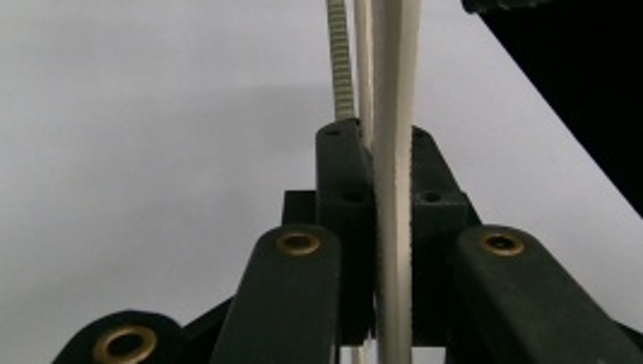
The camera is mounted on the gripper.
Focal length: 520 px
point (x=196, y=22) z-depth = 25.6 cm
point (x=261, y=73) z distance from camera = 26.3 cm
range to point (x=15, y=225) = 15.9 cm
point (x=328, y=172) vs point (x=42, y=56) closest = point (x=328, y=172)
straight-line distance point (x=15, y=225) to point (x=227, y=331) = 12.7 cm
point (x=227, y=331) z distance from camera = 6.1 cm
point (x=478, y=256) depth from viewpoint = 7.4 cm
